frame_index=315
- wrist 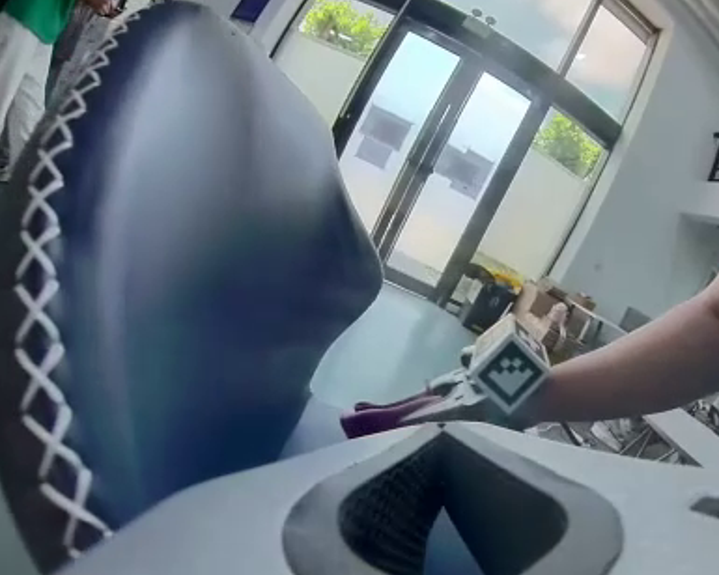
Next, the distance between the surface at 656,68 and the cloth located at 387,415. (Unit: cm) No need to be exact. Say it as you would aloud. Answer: four hundred eighteen centimetres
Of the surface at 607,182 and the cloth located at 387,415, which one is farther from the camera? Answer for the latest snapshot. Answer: the surface at 607,182
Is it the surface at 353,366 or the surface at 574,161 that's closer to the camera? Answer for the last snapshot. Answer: the surface at 353,366
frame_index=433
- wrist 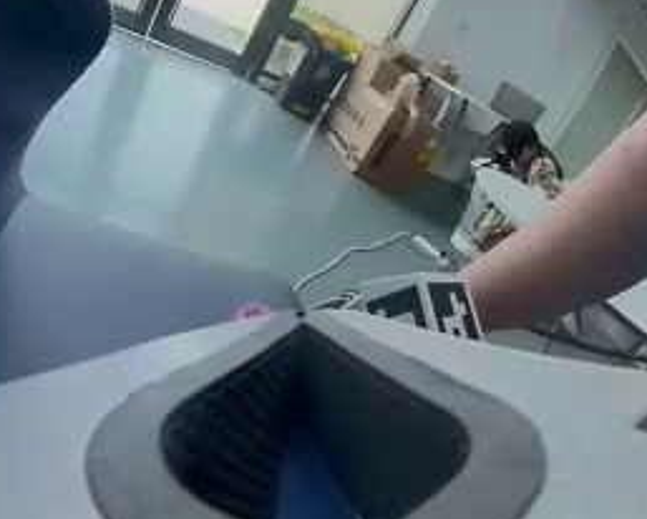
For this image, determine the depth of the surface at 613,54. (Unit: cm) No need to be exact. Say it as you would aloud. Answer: three hundred fifteen centimetres
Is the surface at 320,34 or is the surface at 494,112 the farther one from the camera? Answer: the surface at 494,112
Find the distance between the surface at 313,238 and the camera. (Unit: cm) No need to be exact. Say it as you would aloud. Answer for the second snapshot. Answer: one hundred fifty-five centimetres
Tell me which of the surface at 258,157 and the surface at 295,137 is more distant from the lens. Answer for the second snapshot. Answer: the surface at 295,137
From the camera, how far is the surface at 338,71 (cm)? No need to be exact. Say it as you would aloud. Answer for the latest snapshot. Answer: two hundred thirty-four centimetres
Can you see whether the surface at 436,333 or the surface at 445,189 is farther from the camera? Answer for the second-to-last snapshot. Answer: the surface at 445,189
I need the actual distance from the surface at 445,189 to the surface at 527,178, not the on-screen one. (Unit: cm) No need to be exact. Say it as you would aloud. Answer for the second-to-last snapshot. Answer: eighty-six centimetres
